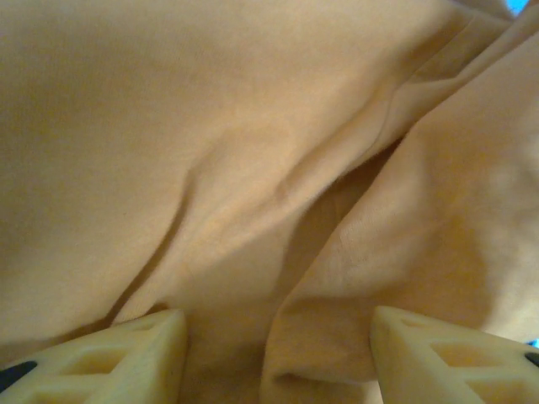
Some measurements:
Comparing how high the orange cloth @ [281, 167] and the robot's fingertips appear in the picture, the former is higher.
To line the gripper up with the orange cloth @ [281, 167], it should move 0.1 centimetres right and 3.8 centimetres up.
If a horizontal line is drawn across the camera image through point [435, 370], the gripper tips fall above it.
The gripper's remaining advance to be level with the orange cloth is 2.3 centimetres.
